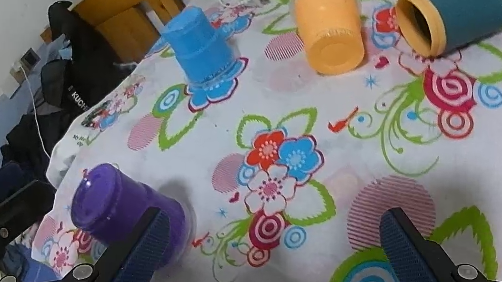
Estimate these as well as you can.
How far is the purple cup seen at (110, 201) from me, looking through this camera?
The depth is 6.4 in.
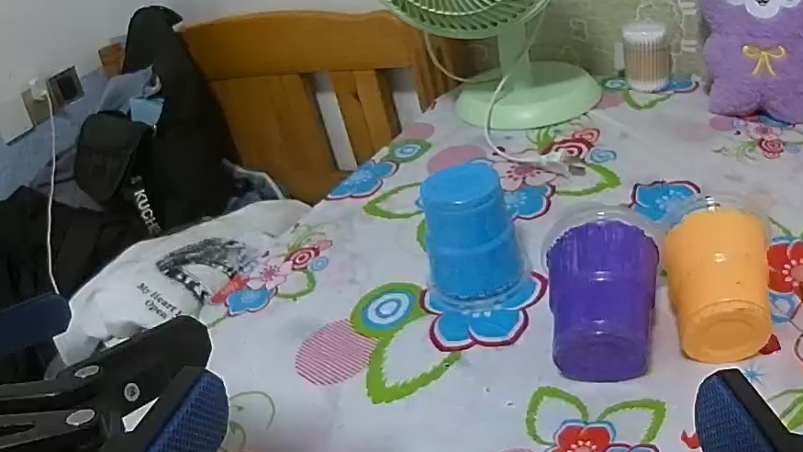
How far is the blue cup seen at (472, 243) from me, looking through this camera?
The depth is 14.4 in.
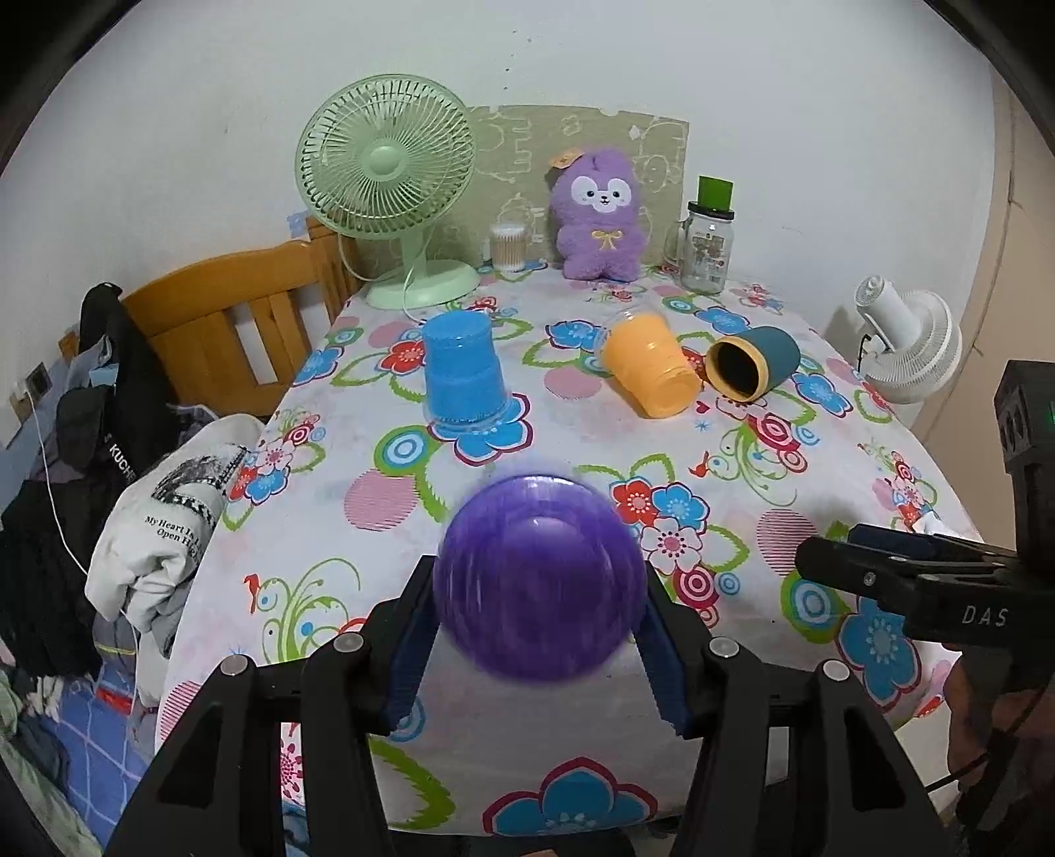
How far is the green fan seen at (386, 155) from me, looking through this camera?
The depth is 13.0 in.
